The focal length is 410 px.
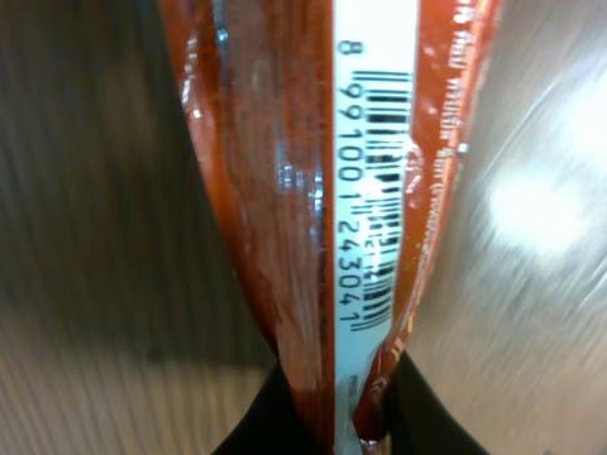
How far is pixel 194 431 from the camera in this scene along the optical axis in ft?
0.390

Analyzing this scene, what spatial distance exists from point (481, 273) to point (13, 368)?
4.89 inches

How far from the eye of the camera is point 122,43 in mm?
75

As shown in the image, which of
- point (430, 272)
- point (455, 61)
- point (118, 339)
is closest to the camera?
point (455, 61)

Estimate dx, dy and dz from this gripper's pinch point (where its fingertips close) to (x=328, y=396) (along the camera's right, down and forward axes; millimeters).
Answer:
(-3, -6, -27)

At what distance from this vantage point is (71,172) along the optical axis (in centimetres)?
8.8

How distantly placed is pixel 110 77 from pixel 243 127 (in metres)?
0.033

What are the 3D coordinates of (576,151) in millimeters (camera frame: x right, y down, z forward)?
(49, -14, 69)

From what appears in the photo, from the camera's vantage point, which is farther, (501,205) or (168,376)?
(168,376)

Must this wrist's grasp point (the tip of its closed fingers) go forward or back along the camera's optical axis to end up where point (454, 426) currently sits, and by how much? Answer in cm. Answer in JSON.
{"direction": "back", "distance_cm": 3.7}

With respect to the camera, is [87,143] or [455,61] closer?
[455,61]

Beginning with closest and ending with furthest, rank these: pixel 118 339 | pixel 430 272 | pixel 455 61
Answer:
pixel 455 61 < pixel 430 272 < pixel 118 339

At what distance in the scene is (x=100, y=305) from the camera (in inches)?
4.05

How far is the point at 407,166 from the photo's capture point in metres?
0.063

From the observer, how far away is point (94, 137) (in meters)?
0.084

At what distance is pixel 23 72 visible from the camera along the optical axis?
80 millimetres

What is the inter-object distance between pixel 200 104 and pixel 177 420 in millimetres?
92

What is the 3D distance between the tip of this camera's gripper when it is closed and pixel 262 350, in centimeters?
1.9

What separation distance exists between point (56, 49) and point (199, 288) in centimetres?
5.4

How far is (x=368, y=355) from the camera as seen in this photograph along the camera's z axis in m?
0.068

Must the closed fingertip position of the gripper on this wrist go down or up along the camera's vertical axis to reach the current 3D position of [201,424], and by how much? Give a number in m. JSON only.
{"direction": "down", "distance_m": 0.021}

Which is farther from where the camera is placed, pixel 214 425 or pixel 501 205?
pixel 214 425

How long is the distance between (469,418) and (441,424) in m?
0.053

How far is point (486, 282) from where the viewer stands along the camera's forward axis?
0.276 ft

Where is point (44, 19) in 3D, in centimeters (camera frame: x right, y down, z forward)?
(-4.5, -3.7, 7.5)

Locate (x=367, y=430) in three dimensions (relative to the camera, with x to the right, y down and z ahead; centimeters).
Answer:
(1.1, 3.5, 7.0)

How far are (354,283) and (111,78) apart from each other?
5.8cm
